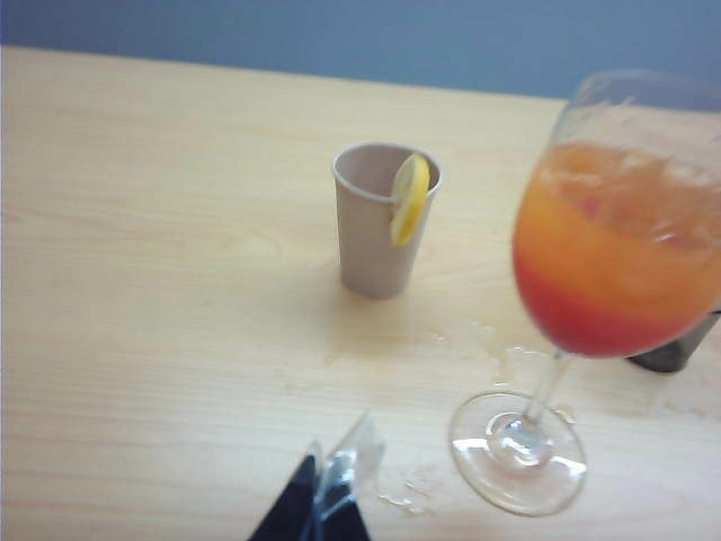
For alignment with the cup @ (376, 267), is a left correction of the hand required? No.
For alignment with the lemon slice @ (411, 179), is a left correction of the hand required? No.
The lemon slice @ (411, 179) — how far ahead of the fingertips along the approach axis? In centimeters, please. Around 20.7 cm.
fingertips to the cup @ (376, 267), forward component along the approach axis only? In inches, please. Around 9.4 in.
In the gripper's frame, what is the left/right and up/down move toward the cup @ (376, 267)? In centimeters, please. Right: 1.1 cm and down: 8.6 cm.
